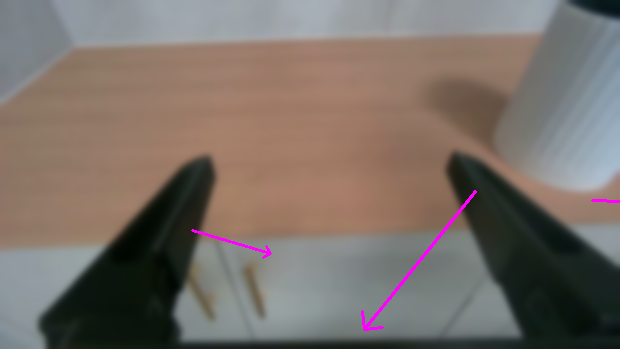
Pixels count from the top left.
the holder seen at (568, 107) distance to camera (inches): 14
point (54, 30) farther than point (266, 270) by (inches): 11
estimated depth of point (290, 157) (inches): 18
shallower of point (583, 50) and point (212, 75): point (583, 50)
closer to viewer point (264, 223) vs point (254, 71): point (264, 223)
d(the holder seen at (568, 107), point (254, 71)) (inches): 21
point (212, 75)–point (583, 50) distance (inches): 23
